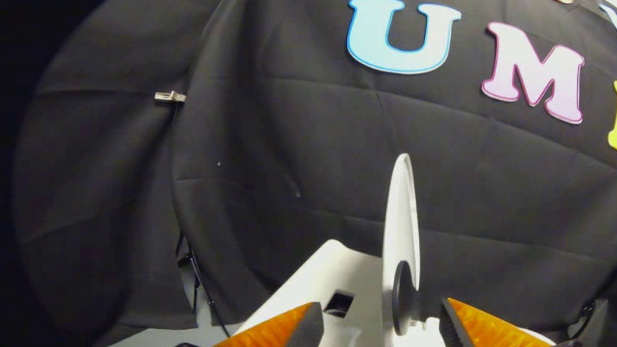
Q1. Do you think the point at (202, 299) or the point at (381, 112) is closer to the camera?
[A] the point at (381, 112)
[B] the point at (202, 299)
A1. A

Q2. Say the depth of the point at (572, 145).
[A] 450 millimeters
[B] 977 millimeters
A2. A

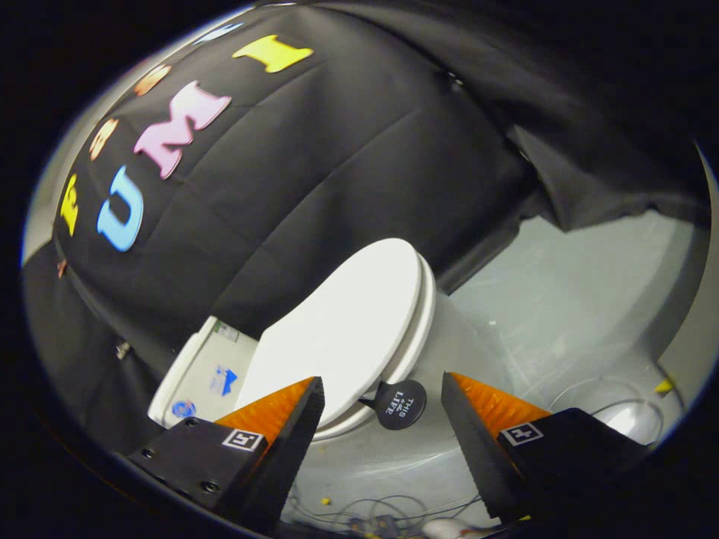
Q3. Say the depth of the point at (269, 415).
[A] 188 millimeters
[B] 91 millimeters
[C] 131 millimeters
[D] 63 millimeters
A3. B

